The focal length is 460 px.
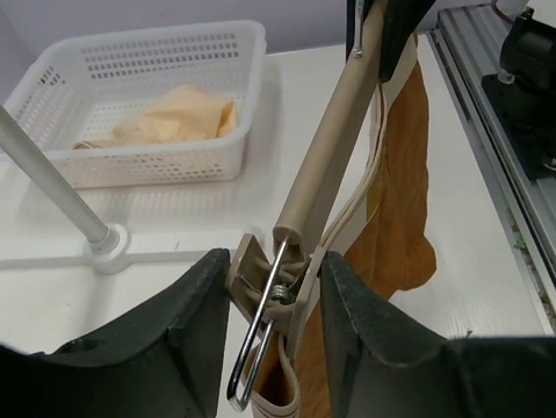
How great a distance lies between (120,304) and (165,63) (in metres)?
0.396

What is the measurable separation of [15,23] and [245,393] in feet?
2.898

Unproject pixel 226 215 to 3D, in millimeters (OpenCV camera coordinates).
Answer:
(-64, 8, 573)

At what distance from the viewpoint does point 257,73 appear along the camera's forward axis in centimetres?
58.7

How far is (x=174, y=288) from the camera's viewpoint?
0.348ft

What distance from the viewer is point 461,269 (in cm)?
47.6

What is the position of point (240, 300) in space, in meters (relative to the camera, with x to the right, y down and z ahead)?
(-0.011, 0.028, 0.141)

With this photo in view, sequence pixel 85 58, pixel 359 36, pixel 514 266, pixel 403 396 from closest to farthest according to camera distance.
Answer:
pixel 403 396 → pixel 359 36 → pixel 514 266 → pixel 85 58

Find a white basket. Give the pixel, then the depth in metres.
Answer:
(163,160), 0.554 metres

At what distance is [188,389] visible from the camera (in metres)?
0.092

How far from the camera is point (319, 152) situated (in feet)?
0.554

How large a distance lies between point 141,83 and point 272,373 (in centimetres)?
68.9

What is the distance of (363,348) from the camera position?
0.069m

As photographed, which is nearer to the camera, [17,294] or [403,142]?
[403,142]

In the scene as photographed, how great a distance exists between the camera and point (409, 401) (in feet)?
0.159

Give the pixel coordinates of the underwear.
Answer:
[399, 202]

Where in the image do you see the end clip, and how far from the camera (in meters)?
[267, 294], 0.142 meters

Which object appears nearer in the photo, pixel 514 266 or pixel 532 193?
pixel 514 266

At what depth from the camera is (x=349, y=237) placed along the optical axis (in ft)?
0.693

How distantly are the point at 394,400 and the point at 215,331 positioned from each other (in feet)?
0.256
